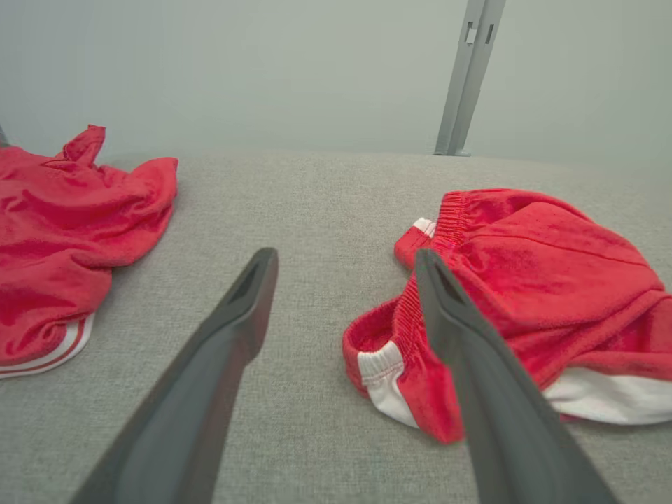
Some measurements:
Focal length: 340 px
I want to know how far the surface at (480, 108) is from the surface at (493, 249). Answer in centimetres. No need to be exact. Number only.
60
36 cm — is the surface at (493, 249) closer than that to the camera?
Yes
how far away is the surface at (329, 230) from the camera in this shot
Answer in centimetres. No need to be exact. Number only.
29
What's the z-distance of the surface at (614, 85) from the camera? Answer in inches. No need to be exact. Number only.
26
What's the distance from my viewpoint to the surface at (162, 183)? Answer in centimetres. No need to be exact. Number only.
30
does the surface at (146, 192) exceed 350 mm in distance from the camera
No
